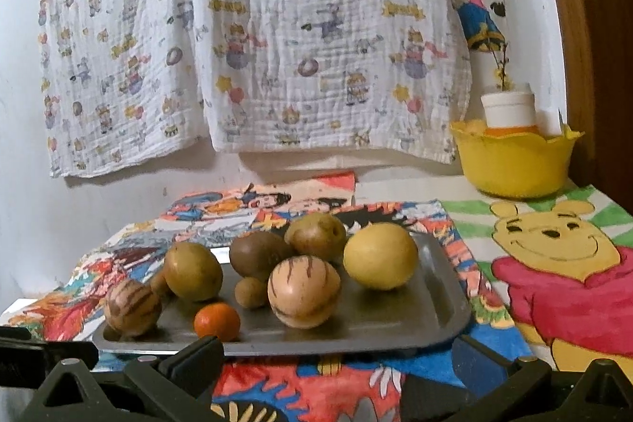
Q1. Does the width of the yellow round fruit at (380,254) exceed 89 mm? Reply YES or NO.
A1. NO.

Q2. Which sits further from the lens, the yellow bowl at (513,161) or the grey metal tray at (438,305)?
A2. The yellow bowl.

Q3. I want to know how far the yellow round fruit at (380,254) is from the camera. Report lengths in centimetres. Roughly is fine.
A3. About 27 cm.

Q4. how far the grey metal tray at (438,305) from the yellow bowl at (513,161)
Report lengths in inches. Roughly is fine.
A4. About 11 in.

